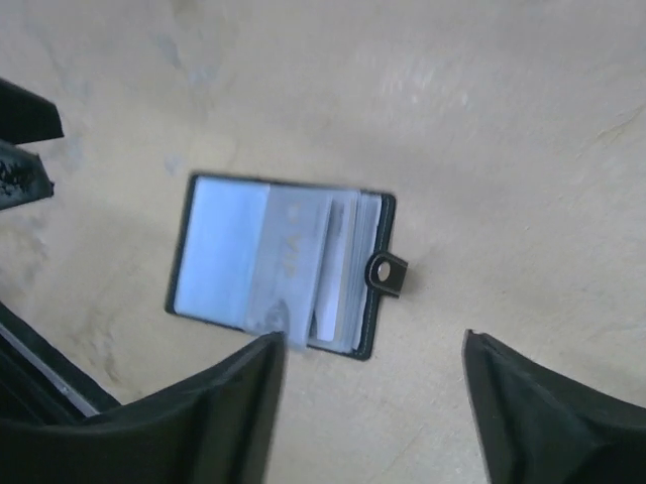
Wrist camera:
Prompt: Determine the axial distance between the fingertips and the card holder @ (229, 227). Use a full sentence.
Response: The forward distance from the fingertips along the tool axis to the card holder @ (229, 227) is 148 mm.

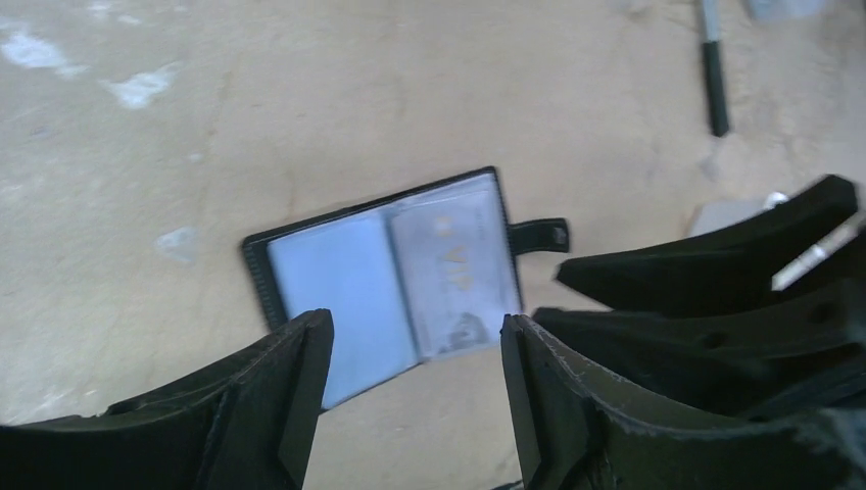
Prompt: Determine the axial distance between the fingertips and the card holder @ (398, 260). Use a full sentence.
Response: The forward distance from the fingertips along the tool axis to the card holder @ (398, 260) is 78 mm.

